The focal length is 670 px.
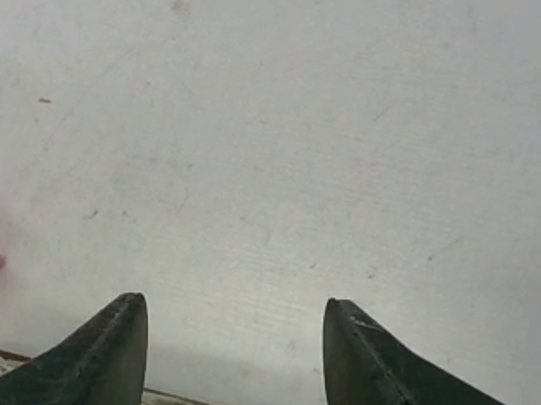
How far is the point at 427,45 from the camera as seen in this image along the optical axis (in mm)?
448

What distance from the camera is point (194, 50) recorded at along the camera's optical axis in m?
0.501

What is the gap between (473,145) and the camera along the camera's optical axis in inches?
16.39

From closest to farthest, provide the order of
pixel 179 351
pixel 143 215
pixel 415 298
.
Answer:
pixel 415 298 → pixel 179 351 → pixel 143 215

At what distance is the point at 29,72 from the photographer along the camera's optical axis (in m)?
0.542

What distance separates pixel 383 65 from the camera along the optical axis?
45.2cm

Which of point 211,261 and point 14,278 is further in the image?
point 14,278

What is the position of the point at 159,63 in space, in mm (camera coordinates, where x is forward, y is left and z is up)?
(506, 84, 104)

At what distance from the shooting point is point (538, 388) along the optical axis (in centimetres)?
36.0

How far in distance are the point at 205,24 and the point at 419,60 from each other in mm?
164

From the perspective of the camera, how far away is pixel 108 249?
1.526 feet

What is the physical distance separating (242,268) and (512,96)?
0.199 m

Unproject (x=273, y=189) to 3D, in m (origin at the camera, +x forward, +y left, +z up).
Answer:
(0.444, -0.001, 0.008)

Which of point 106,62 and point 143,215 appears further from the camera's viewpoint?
point 106,62

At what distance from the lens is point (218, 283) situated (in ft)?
1.421

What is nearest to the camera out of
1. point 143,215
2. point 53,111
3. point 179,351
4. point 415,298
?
point 415,298

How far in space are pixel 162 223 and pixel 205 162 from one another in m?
0.052

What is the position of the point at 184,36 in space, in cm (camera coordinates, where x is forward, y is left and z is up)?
(50.8, 6.5, 12.5)

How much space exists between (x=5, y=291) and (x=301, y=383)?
0.756 ft

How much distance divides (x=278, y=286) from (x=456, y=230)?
0.113 metres

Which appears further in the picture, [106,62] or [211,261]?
[106,62]

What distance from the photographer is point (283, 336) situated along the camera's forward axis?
1.343 ft

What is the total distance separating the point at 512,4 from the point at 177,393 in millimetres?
329
